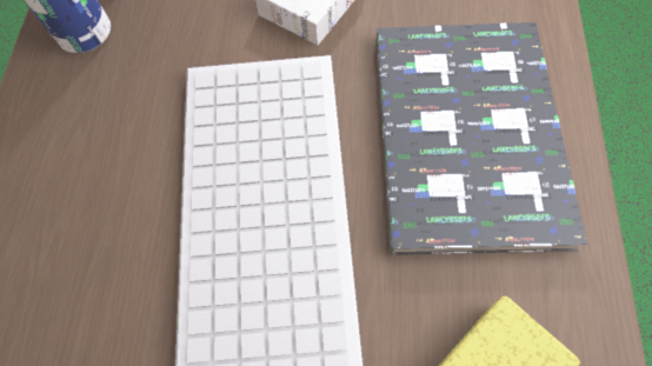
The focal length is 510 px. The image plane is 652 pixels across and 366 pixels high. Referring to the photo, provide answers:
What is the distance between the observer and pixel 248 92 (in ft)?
1.45

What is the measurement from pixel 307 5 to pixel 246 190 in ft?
0.60

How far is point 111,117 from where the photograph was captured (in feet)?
1.50

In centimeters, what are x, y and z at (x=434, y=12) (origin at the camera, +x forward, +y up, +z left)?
(49.3, 16.4, -10.4)

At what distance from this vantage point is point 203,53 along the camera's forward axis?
0.48 meters

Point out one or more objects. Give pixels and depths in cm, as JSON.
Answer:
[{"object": "book", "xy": [473, 142], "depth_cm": 41.6}]

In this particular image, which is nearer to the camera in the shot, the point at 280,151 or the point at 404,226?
the point at 404,226

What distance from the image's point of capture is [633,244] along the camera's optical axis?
1228 millimetres

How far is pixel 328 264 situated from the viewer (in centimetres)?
37.9

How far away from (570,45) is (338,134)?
0.767ft

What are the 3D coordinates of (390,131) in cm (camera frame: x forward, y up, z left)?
(42.3, 4.3, -5.3)

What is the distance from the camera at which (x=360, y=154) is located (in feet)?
1.42

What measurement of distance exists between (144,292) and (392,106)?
0.25 meters

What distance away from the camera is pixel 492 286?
1.263ft

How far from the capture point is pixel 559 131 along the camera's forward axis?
1.369ft

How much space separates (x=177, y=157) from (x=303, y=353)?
0.648 feet

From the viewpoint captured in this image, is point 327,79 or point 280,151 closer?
point 280,151
